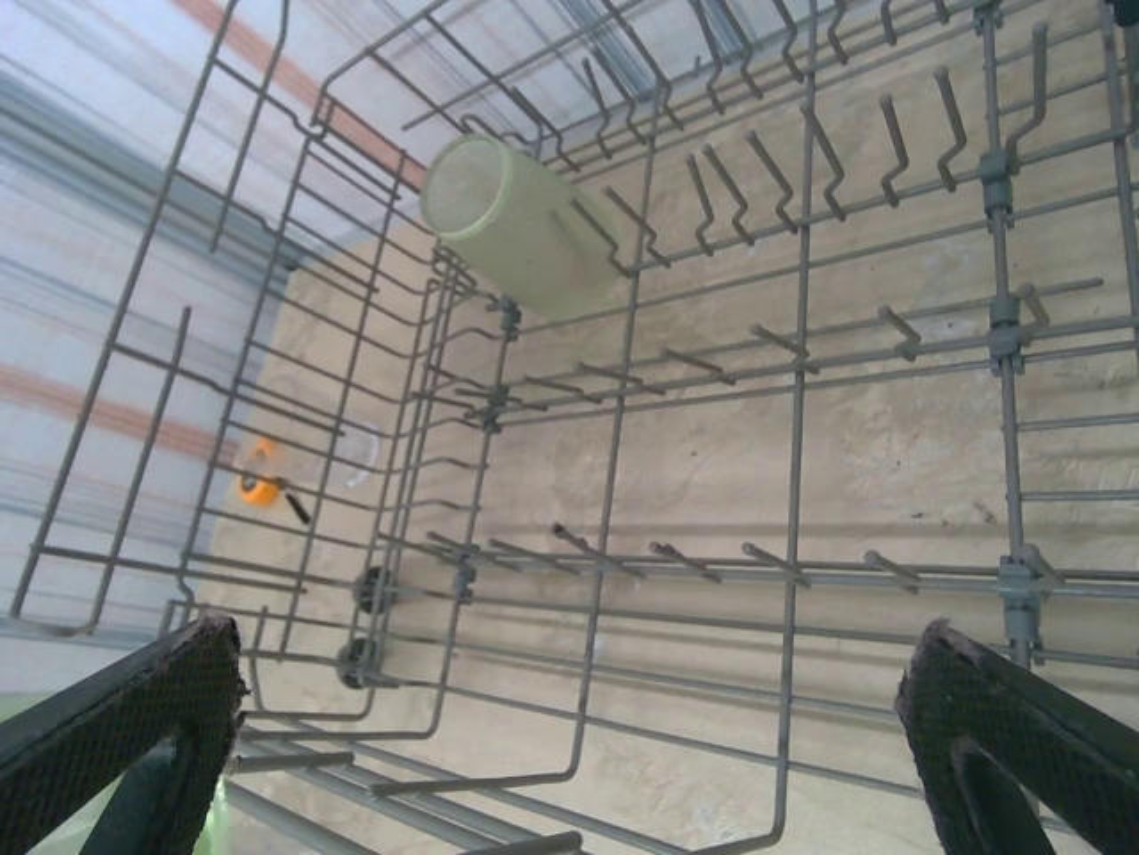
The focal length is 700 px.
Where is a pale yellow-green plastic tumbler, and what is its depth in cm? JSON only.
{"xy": [492, 203], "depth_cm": 35.3}
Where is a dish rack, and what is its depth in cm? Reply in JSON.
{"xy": [654, 152], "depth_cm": 51.6}
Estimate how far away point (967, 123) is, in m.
0.372
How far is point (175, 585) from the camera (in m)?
0.802
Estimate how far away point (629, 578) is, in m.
0.410
